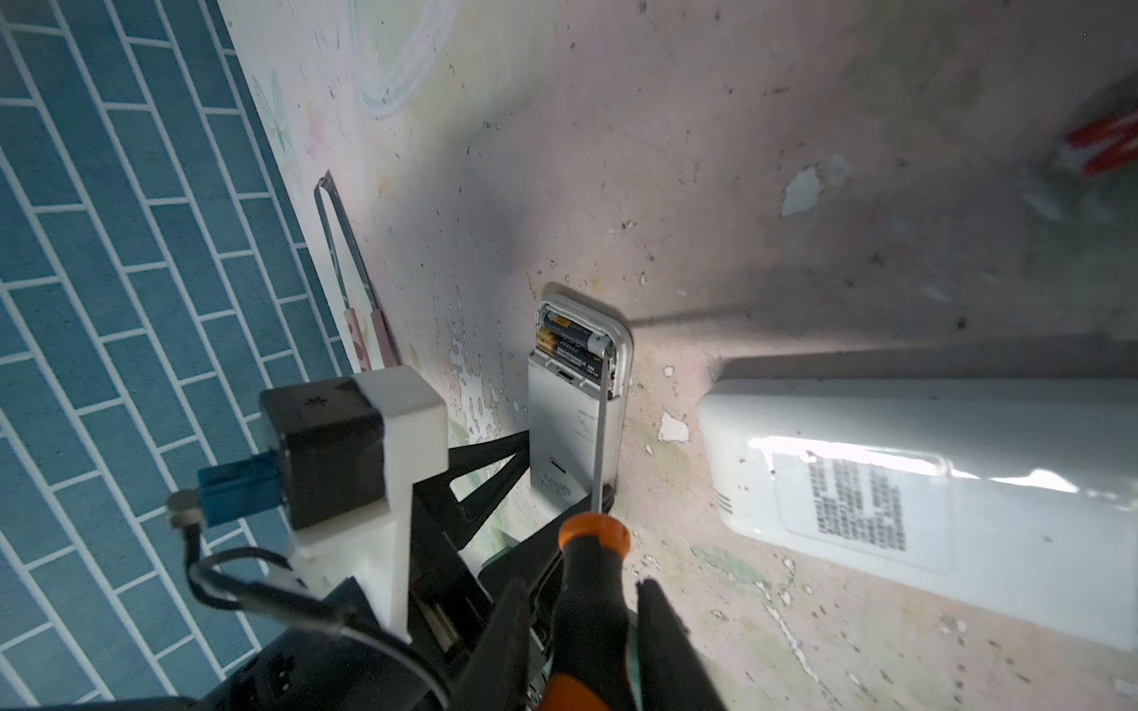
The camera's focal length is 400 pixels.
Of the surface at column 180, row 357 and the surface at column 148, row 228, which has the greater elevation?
the surface at column 180, row 357

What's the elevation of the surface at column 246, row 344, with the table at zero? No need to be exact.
91 mm

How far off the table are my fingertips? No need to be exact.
87 mm

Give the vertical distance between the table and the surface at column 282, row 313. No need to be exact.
43 mm

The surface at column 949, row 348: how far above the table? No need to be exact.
0 mm

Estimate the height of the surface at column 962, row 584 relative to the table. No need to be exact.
17 mm

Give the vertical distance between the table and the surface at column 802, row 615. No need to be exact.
0 mm

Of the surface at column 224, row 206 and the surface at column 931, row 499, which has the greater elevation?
the surface at column 224, row 206

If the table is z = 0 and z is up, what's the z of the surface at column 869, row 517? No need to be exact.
17 mm

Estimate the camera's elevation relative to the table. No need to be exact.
129 mm

